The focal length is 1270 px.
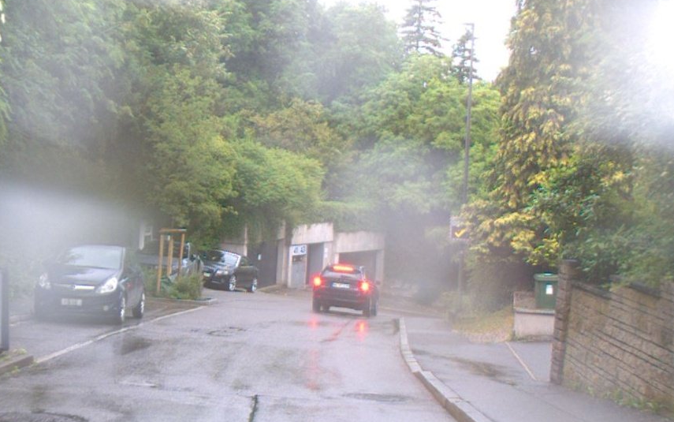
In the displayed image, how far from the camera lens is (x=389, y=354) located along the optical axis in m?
21.3

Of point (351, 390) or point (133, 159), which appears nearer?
point (351, 390)

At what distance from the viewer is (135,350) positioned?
47.6 ft

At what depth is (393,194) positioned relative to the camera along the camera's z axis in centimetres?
6952

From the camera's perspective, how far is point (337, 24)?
80690 millimetres

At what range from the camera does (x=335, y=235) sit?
216 ft

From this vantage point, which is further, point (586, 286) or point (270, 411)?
point (586, 286)

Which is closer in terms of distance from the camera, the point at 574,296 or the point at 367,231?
the point at 574,296

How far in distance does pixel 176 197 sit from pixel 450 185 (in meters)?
35.0

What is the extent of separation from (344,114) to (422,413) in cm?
6114

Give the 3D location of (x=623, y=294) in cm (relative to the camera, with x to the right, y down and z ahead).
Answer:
(303, 86, 1402)

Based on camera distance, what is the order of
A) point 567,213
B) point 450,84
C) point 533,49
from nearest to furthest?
point 567,213, point 533,49, point 450,84

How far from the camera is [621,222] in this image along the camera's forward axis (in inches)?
628

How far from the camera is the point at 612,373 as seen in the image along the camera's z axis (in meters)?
14.2

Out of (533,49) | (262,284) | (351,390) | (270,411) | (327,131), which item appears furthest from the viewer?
(327,131)

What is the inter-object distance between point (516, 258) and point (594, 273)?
17675 millimetres

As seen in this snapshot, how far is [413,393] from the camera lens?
14982mm

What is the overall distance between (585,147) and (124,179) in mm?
24208

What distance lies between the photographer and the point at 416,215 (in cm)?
7448

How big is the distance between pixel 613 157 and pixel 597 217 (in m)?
0.76

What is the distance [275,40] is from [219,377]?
6205 cm

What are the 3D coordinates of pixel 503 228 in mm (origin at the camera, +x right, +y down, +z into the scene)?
(4212, 422, 33245)

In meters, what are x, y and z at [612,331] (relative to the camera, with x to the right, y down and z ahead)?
(2.98, 1.26, 14.29)
